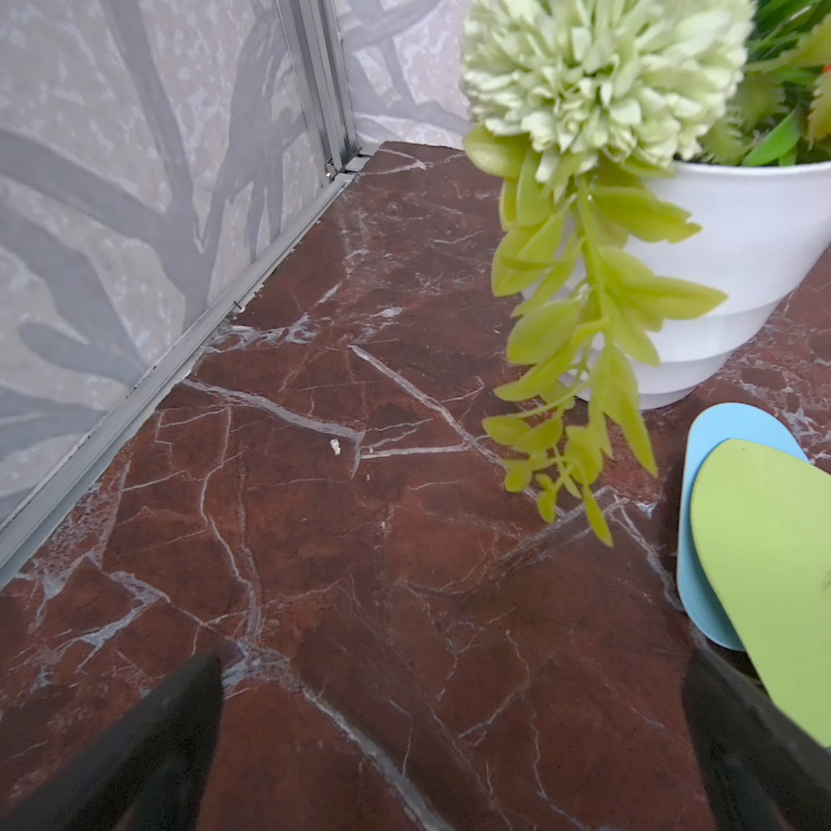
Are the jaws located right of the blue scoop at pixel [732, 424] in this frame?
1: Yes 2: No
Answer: 2: No
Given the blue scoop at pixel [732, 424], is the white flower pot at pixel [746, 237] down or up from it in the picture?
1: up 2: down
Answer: 1: up
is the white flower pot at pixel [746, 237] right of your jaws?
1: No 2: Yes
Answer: 2: Yes
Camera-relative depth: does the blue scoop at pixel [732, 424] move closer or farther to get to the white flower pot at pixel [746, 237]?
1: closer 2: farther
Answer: 1: closer
